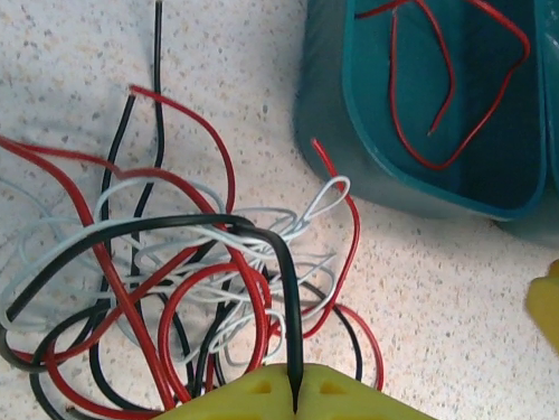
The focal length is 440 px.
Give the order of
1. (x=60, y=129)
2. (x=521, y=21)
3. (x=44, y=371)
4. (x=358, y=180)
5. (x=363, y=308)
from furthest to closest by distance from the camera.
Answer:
(x=521, y=21)
(x=363, y=308)
(x=358, y=180)
(x=60, y=129)
(x=44, y=371)

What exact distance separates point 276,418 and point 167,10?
23.6cm

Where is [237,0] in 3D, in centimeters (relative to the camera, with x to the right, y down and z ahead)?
(-2.5, -12.7, 26.9)

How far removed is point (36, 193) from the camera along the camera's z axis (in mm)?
195

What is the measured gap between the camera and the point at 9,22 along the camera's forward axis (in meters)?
0.205

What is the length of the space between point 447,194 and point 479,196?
0.307 feet

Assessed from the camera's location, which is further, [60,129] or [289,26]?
[289,26]

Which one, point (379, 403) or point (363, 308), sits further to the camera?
point (363, 308)

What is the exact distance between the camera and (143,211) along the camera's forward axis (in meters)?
0.215

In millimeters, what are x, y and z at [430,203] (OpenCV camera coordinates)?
(84, -4, 240)

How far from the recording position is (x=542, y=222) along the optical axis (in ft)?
0.999

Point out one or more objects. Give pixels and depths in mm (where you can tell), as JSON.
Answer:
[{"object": "teal tray", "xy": [323, 130], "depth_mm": 232}, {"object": "black cable", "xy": [291, 309]}]

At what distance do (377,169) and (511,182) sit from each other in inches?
5.07

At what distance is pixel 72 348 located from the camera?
180 mm

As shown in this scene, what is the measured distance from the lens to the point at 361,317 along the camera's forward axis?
26.4cm

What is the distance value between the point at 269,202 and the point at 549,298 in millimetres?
145

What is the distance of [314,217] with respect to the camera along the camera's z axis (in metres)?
0.262

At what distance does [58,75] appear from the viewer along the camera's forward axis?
21.0 cm
